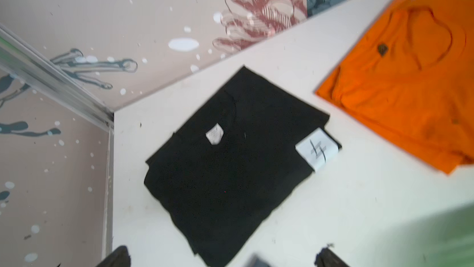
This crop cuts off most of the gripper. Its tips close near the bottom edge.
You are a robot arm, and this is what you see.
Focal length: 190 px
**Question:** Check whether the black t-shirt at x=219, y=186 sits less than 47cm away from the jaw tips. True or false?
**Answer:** True

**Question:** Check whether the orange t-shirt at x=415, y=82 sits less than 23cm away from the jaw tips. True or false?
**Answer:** False

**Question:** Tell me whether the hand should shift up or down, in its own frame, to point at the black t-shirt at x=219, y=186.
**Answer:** Down

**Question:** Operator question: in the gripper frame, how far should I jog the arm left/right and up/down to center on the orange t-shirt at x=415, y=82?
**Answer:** Right by 29.2cm, up by 3.9cm

